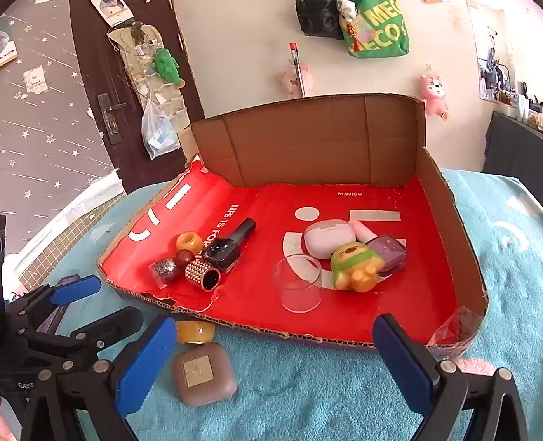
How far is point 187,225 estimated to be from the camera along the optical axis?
1.083 feet

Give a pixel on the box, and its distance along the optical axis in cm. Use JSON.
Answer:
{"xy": [312, 141], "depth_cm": 32.7}

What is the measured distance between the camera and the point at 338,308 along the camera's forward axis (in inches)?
7.25

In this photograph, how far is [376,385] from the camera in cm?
12.3

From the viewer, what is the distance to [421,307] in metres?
0.158

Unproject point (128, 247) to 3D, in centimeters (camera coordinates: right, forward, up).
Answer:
(-18.4, 26.4, -3.0)

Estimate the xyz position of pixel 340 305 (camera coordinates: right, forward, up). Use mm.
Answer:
(59, 186, -71)

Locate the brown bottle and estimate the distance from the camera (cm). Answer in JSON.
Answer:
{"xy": [203, 378], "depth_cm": 13.9}

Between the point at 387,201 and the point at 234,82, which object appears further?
the point at 234,82

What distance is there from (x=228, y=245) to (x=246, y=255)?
2.4 cm

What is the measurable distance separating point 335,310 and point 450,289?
99mm

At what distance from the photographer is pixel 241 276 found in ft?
0.779

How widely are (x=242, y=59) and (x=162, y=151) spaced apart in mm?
731

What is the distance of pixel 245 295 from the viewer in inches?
8.51

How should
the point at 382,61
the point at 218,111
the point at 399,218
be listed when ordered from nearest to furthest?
the point at 399,218 → the point at 382,61 → the point at 218,111

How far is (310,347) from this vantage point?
163 mm

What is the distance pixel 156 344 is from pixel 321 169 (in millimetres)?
321

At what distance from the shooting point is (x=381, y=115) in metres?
0.268

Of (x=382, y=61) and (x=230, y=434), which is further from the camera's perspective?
(x=382, y=61)
